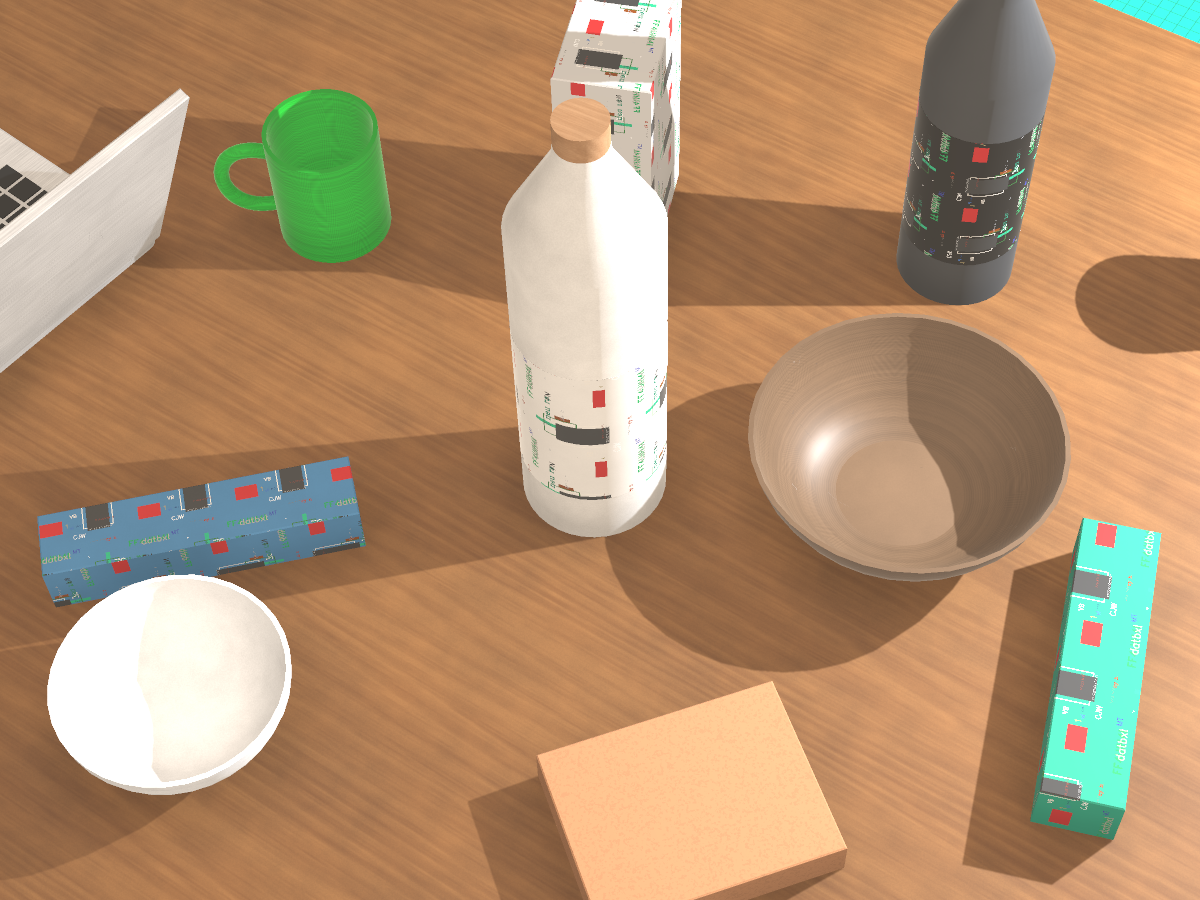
Question: How far into the scene is the bottle at [588, 329], counting from the camera?
(a) 112 cm (b) 251 cm (c) 375 cm (d) 168 cm
Answer: (a)

Question: I want to know how far point [869, 119] is from the camera.
(a) 75 cm (b) 293 cm (c) 148 cm
Answer: (c)

Question: Please compute the straight-line distance between the bottle at [588, 329] and point [305, 151].
(a) 78 cm (b) 38 cm
Answer: (b)

Question: Estimate the distance between the camera and the bowl at [170, 684].
(a) 74 cm (b) 203 cm (c) 123 cm (d) 45 cm
Answer: (c)

